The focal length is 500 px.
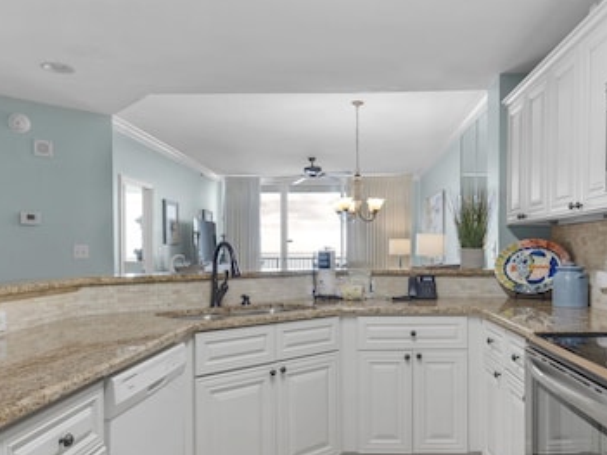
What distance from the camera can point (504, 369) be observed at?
2.19 meters

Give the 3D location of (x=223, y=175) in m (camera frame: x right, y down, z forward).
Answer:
(-1.44, -0.94, 9.49)

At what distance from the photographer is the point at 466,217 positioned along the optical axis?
328cm

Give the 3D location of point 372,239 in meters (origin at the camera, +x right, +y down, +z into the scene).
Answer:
(1.37, 0.26, 9.51)

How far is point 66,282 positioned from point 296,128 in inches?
151

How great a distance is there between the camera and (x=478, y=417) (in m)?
2.56

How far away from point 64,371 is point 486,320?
1.98 m

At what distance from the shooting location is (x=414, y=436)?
8.57 feet

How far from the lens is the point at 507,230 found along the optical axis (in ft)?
10.2

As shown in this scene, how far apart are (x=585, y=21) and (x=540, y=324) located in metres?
1.27

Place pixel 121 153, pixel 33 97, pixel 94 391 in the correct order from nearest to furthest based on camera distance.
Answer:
pixel 94 391 → pixel 33 97 → pixel 121 153

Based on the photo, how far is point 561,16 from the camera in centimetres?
247

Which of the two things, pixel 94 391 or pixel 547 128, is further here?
pixel 547 128

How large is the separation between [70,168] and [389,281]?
2983 mm

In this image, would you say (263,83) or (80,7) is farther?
(263,83)

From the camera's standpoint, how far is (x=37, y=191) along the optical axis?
436 centimetres

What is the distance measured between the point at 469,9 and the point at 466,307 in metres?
1.50

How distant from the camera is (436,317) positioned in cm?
262

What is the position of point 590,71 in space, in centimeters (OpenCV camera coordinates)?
(122, -65, 205)

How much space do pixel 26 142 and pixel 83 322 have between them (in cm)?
266

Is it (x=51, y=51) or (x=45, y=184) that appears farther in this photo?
(x=45, y=184)

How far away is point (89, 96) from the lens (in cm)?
402

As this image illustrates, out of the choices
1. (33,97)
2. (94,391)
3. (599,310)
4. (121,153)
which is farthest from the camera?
(121,153)
